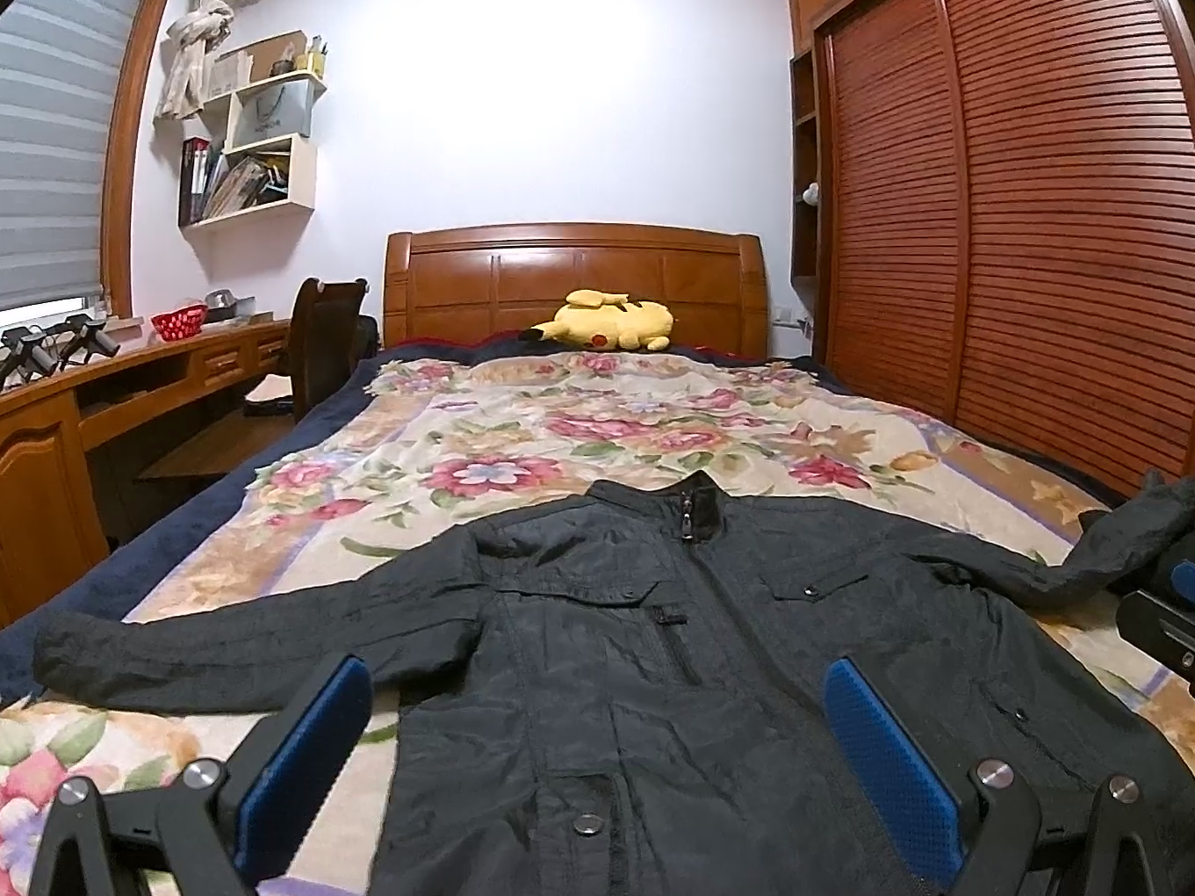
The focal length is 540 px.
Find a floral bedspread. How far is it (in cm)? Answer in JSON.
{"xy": [516, 445], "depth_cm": 95.7}
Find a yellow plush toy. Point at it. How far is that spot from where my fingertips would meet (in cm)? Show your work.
Where the fingertips would meet: at (601, 642), depth ≈ 13.1 cm
Yellow plush toy: at (605, 324), depth ≈ 173.8 cm
Ahead = object depth − fingertip depth = 173.8 − 13.1 = 160.7 cm
Right of the fingertips ≈ 1.1 cm
Down from the fingertips ≈ -62.4 cm
Distance = √(ahead² + right² + down²) = √(160.7² + 1.1² + (-62.4)²) = 172.4 cm
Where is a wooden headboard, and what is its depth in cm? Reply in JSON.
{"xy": [569, 270], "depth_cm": 188.6}
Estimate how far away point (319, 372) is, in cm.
129.7
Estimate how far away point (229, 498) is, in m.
0.695
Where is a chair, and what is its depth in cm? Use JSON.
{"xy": [323, 340], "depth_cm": 129.7}
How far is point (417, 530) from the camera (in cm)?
62.6
